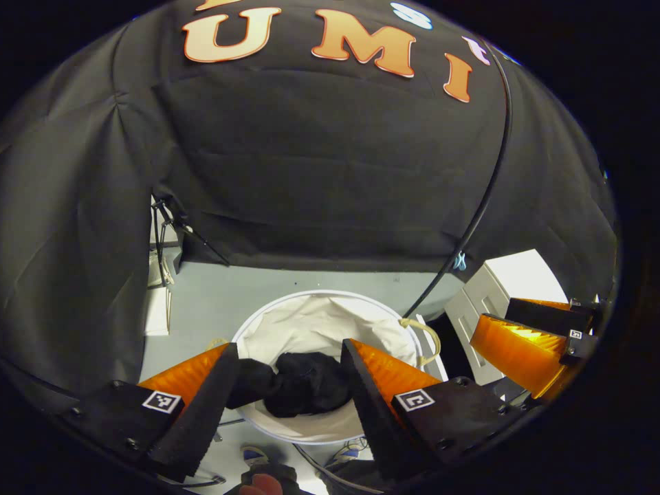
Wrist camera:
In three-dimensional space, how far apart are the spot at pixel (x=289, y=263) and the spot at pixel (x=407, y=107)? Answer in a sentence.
The segment joining the spot at pixel (x=289, y=263) and the spot at pixel (x=407, y=107) has a length of 89.3 cm.
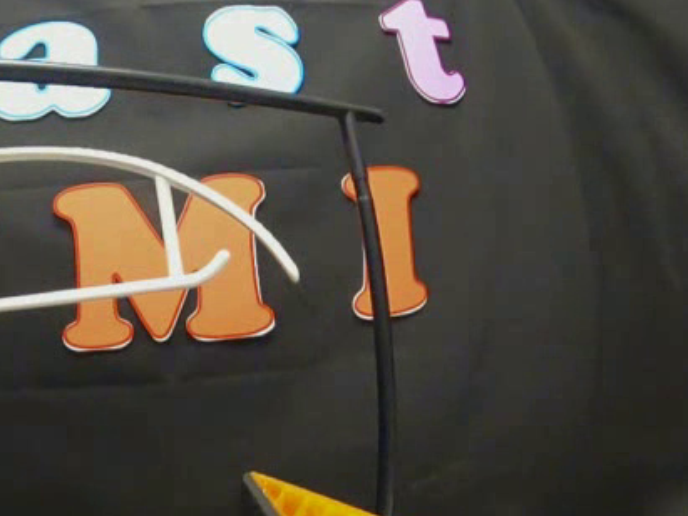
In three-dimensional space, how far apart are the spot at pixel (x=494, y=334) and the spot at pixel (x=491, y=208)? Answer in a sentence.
The segment joining the spot at pixel (x=494, y=334) and the spot at pixel (x=491, y=208) has a length of 28.9 cm.
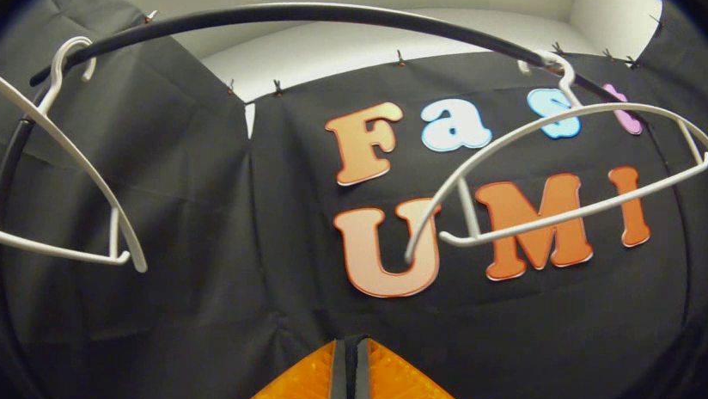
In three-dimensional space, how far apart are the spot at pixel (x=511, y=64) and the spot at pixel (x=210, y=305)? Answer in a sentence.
The segment joining the spot at pixel (x=511, y=64) and the spot at pixel (x=210, y=305) has a length of 131.8 cm.
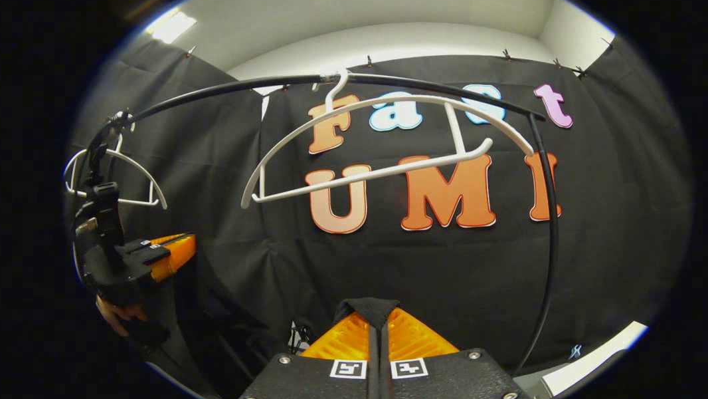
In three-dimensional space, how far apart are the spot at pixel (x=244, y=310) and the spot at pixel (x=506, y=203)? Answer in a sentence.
The segment joining the spot at pixel (x=244, y=310) and the spot at pixel (x=506, y=203) has a length of 129.3 cm.
